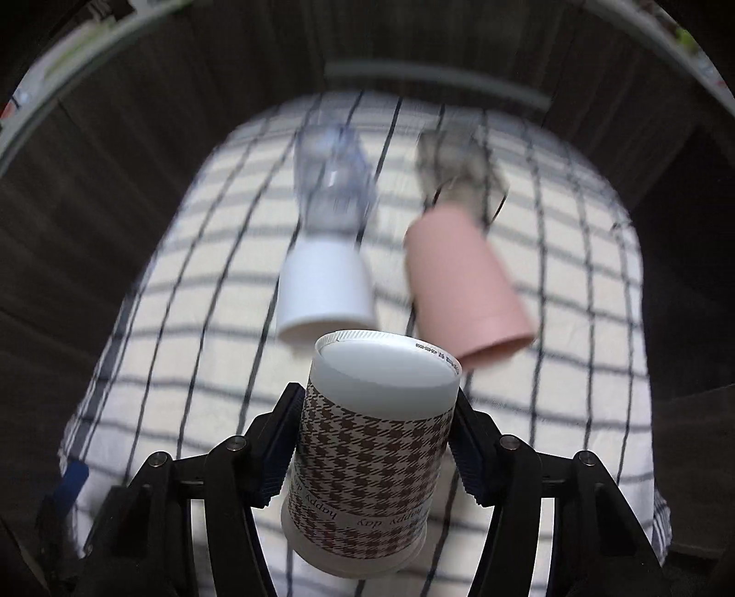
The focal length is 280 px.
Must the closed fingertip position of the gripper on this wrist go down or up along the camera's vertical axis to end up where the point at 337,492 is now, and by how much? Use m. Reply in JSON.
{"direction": "down", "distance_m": 0.019}

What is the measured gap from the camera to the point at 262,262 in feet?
0.902

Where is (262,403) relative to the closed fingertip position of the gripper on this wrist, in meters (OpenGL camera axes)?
(-0.097, -0.041, -0.100)

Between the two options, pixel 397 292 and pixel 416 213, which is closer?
pixel 397 292

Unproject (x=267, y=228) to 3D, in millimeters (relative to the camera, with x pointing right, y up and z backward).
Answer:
(-116, 97, -288)

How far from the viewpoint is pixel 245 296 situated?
0.264 metres

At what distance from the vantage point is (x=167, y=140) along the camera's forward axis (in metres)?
0.534

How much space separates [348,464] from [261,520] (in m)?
0.205

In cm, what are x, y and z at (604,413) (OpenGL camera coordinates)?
(23.8, -10.0, -20.2)

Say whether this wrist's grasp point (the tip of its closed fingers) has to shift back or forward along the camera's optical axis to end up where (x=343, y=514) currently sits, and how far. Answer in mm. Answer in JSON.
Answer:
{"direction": "back", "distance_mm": 54}

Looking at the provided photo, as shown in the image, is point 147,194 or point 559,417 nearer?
point 559,417

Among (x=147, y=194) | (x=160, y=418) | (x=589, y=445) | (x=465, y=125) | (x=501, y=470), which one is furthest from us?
(x=147, y=194)

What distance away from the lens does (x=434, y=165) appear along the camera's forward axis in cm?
24.2

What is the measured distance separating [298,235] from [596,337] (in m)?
0.338

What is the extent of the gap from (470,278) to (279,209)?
0.228 meters

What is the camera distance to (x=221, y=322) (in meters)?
0.256

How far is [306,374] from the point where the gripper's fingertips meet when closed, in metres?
0.123

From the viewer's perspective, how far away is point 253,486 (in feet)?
0.204

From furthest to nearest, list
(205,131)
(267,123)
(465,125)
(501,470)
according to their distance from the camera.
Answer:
(205,131) → (267,123) → (465,125) → (501,470)

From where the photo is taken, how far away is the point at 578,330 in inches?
9.19

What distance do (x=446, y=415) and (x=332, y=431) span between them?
0.118ft

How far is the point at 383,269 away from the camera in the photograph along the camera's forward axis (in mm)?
265

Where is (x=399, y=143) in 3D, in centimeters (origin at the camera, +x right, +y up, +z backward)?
(3.7, 22.7, -32.2)

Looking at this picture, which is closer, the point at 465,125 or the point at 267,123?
the point at 465,125

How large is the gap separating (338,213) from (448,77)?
1.976 feet

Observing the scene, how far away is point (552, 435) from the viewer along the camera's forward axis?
20.4 cm

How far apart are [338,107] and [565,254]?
1.289 feet
